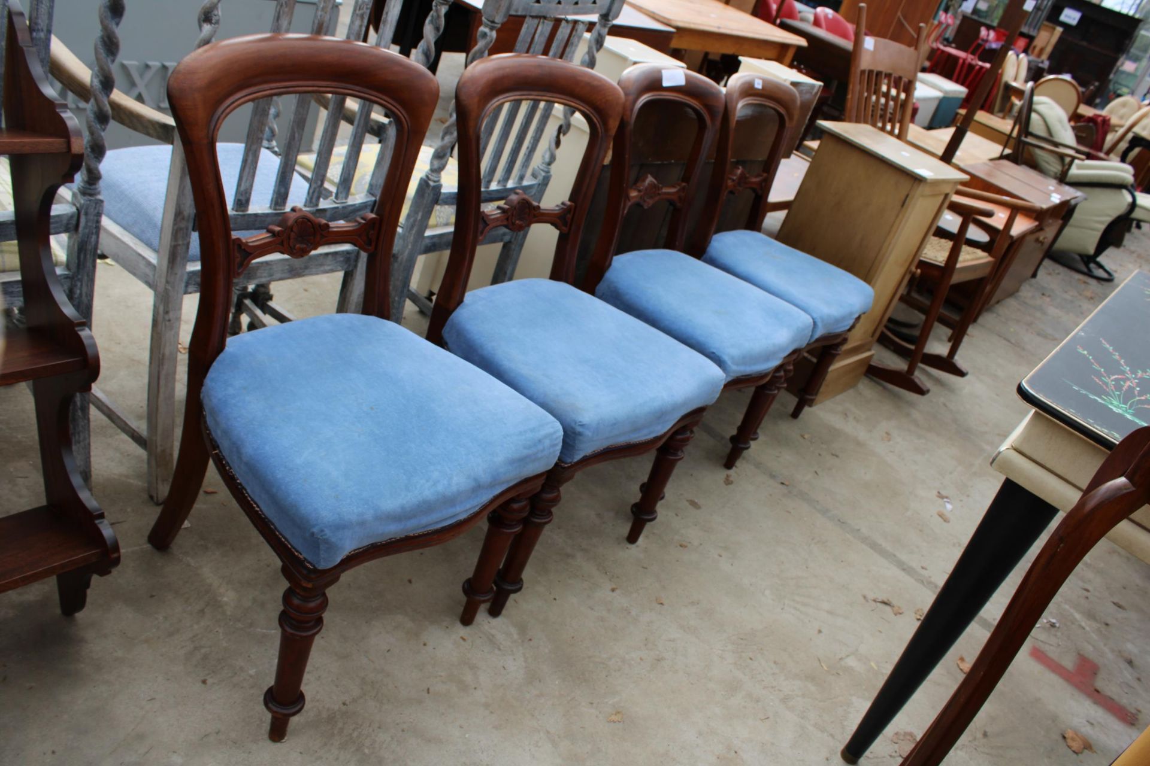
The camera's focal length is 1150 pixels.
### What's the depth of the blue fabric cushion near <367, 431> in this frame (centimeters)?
156.1 cm

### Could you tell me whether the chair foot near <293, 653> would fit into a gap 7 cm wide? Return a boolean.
true

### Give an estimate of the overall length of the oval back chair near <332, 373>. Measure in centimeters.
97.1 cm

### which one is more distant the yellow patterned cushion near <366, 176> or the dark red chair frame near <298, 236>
the yellow patterned cushion

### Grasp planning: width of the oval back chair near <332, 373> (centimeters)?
49.9 cm

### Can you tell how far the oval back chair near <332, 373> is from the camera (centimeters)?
164.9 cm

